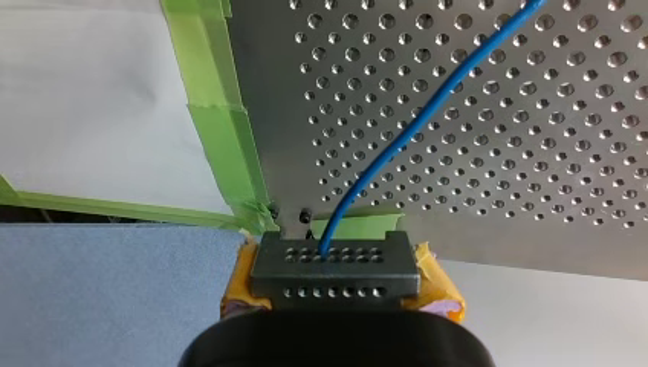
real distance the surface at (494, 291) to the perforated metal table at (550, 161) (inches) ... 7.1
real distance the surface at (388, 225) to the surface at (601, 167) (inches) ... 6.2
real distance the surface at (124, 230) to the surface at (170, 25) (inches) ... 10.5
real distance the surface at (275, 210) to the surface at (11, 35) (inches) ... 9.3
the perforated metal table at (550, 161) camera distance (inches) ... 12.2
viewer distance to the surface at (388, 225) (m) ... 0.382
